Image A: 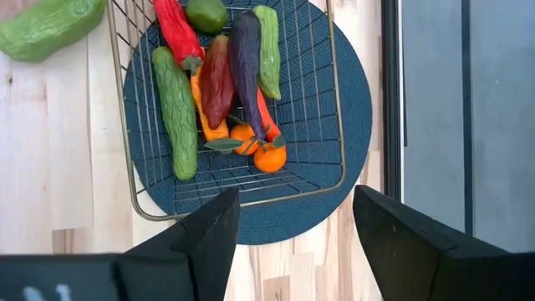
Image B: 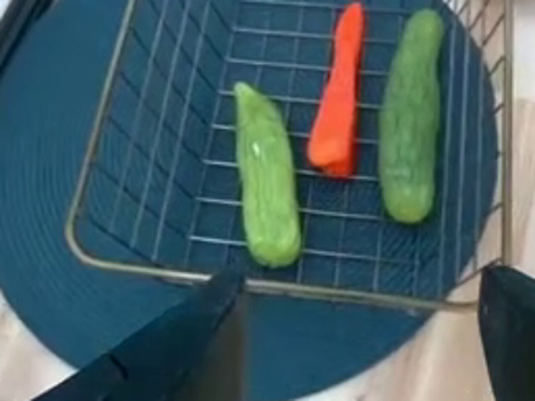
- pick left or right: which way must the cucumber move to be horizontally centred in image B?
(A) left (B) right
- A
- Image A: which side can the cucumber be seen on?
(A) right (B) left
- B
